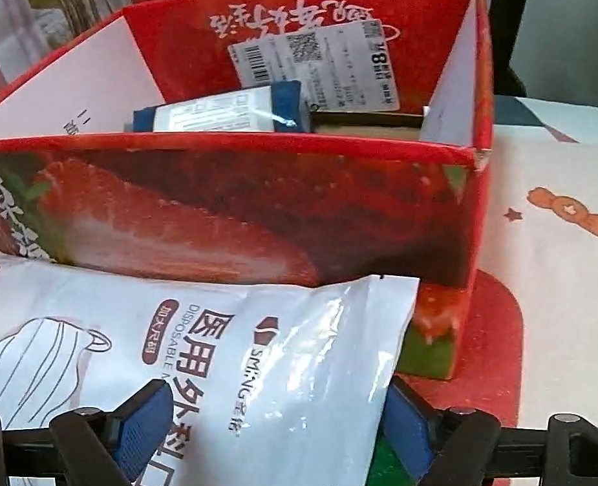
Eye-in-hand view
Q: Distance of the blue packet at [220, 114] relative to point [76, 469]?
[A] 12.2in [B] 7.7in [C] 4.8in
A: A
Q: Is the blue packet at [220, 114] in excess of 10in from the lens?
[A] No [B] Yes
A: B
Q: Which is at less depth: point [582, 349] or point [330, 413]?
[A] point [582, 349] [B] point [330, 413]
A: B
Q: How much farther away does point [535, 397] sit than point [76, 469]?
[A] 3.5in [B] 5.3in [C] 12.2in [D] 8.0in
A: B
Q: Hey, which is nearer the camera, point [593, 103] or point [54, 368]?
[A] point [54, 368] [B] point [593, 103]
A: A
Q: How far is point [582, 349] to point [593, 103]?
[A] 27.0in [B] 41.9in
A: B
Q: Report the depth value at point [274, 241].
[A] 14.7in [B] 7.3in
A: B
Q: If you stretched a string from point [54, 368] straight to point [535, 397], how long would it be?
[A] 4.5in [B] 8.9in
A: B
